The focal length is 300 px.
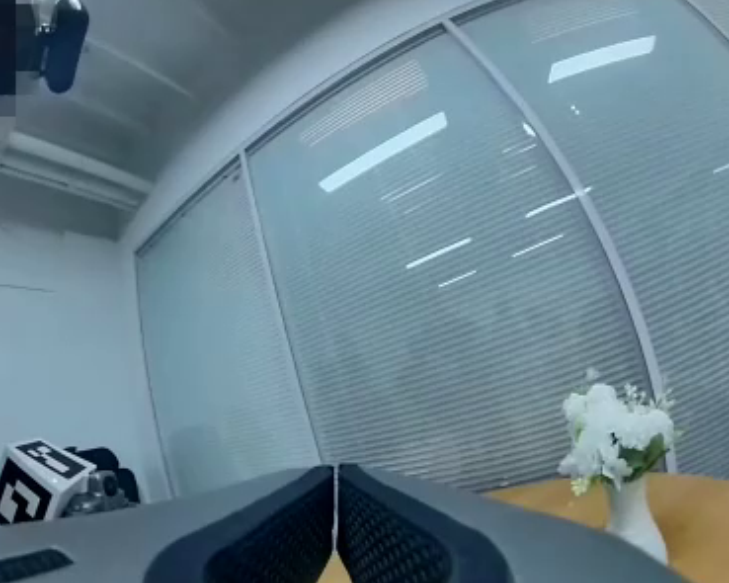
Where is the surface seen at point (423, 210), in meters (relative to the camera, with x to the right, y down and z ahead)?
(0.196, -0.267, 0.974)

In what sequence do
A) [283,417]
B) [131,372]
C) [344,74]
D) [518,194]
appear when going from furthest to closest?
[131,372] > [344,74] > [283,417] > [518,194]

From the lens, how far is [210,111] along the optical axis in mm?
1541

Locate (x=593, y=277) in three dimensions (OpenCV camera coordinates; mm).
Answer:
(646, -50, 747)

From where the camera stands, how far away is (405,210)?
100.0 cm

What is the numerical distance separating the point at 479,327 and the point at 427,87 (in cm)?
89.6

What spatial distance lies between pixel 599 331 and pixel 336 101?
128.3 centimetres

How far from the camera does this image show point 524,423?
2.493ft

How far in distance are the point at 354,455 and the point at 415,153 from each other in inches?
42.27

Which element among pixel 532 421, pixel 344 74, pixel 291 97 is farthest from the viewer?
pixel 291 97

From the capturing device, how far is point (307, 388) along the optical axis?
1.046 m

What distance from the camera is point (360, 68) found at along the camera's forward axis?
3.786 feet

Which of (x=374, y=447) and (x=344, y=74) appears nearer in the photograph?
(x=374, y=447)

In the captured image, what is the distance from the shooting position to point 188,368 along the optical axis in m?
1.307

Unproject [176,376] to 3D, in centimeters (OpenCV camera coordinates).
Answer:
(-97.4, 43.2, 133.8)

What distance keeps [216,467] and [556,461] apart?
1.375 meters

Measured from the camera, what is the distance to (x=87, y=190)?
4.583 feet

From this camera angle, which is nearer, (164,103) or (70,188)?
(70,188)

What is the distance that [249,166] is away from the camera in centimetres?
133.1

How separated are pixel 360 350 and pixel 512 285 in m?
0.519

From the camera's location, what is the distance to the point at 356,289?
1.029 metres

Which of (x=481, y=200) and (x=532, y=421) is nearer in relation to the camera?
(x=532, y=421)

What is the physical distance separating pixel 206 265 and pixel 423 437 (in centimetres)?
122.9
